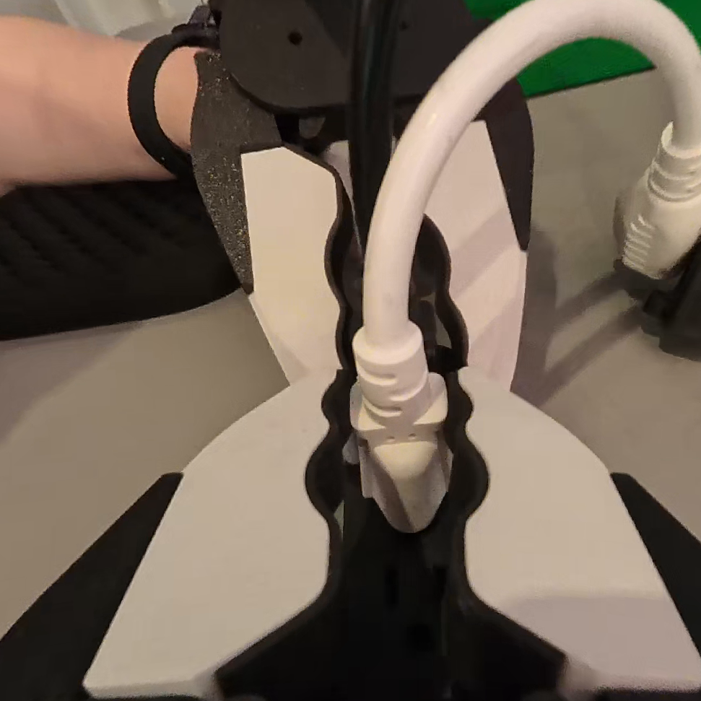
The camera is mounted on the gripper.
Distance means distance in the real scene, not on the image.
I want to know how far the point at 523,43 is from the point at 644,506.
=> I get 0.078 meters.
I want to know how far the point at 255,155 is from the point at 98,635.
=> I get 0.136 meters.
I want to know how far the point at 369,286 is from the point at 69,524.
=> I get 0.166 meters.
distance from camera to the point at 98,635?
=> 0.069 meters from the camera.
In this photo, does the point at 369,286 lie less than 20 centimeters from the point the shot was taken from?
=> Yes.
